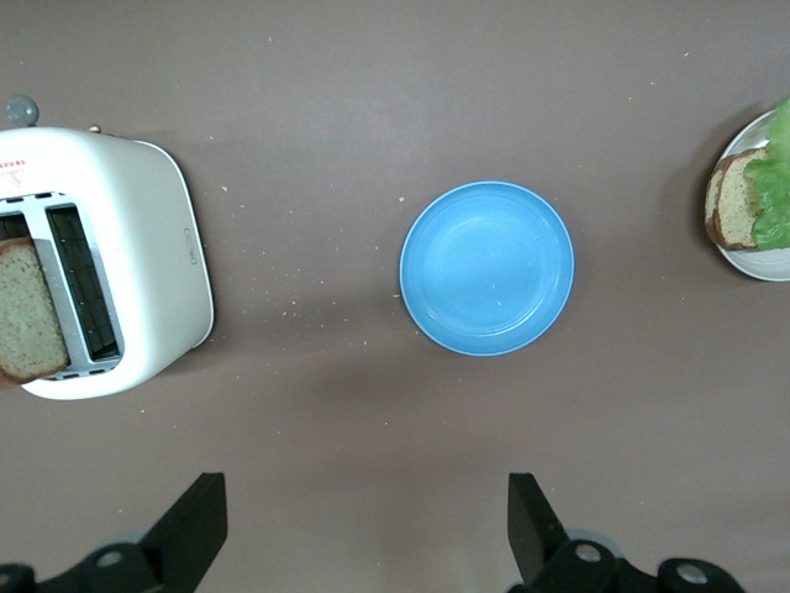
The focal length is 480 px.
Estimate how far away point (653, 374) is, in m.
0.601
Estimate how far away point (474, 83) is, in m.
0.520
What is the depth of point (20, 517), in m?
0.598
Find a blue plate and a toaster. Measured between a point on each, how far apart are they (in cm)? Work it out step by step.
Blue plate: at (486, 258), depth ≈ 55.3 cm
Toaster: at (103, 204), depth ≈ 37.2 cm
Difference in the image plane ≈ 33.5 cm
Depth difference = 55.3 - 37.2 = 18.1 cm
Total distance = √(difference in the image plane² + depth difference²) = √(33.5² + 18.1²) = 38.1 cm
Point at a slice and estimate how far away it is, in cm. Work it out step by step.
Position in the image: (33, 352)
Opposite edges: (34, 248), (34, 378)
Apparent size = 378 - 248 = 130 px
Physical size ≈ 10.4 cm
Distance = focal length · physical size / apparent size = 480 · 10.4 / 130 = 38.4 cm
